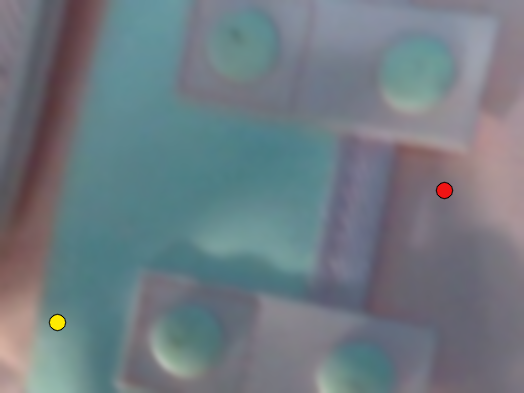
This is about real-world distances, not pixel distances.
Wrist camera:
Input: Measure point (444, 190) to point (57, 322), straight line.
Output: 82 millimetres
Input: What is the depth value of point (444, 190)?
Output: 142 millimetres
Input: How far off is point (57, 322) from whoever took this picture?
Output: 140 millimetres
